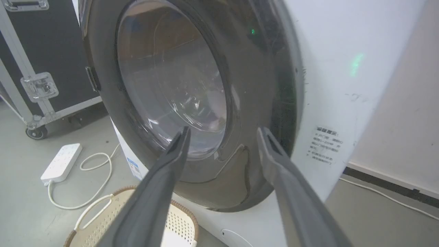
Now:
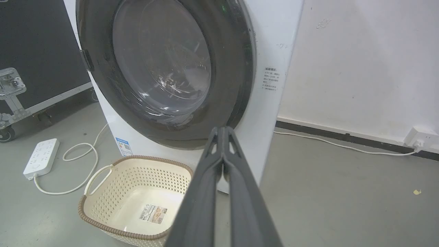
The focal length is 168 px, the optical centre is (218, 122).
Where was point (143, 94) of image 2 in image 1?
[151, 122]
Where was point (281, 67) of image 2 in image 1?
[347, 132]
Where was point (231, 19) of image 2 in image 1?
[263, 47]
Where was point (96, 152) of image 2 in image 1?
[111, 165]
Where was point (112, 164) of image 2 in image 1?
[113, 194]
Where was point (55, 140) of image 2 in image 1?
[78, 145]
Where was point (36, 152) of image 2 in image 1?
[58, 156]
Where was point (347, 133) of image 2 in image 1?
[416, 190]
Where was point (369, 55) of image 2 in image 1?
out of view
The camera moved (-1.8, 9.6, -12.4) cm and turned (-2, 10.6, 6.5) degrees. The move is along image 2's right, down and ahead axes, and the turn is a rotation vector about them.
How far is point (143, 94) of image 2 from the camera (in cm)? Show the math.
In image 1: (151, 122)
Lens distortion: small
With the camera's turn undone = (151, 122) rotated by (2, -10.6, -6.5) degrees = (112, 126)
Parallax in y = 126 − 94 = 32 px
Pixels from centre = 126 − 122 = 4 px
Depth = (focal length × move down − pixels from centre × move ahead) ÷ parallax = (168 × 9.6 − 4 × (-12.4)) ÷ 32 = (1612.8 − (-49.6)) ÷ 32 = 1662.4 ÷ 32 = 52.0 cm
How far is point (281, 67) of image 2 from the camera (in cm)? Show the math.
In image 1: (347, 132)
Lens distortion: small
With the camera's turn undone = (347, 132) rotated by (2, -10.6, -6.5) degrees = (303, 114)
Parallax in y = 114 − 67 = 47 px
Pixels from centre = 114 − 122 = -8 px
Depth = (focal length × move down − pixels from centre × move ahead) ÷ parallax = (168 × 9.6 − (-8) × (-12.4)) ÷ 47 = (1612.8 − 99.2) ÷ 47 = 1513.6 ÷ 47 = 32.2 cm
